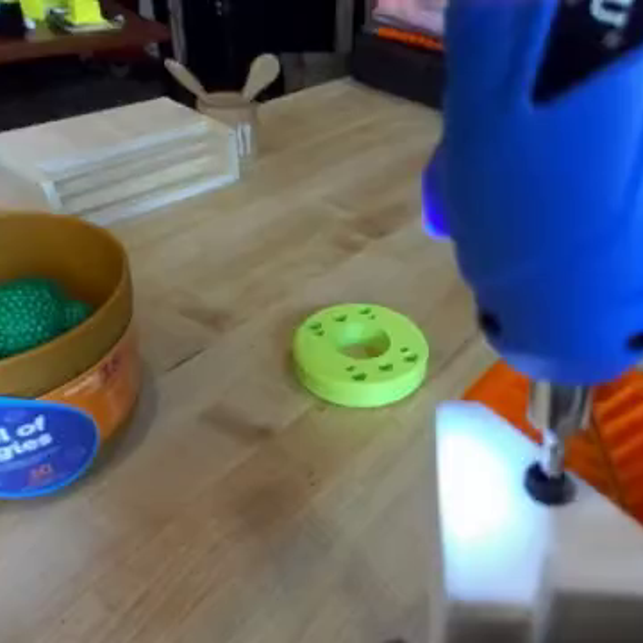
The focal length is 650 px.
Is the width of the green disc above 2.1 inches? yes
Give me the range from the camera to the green disc. (in inches) 17.2
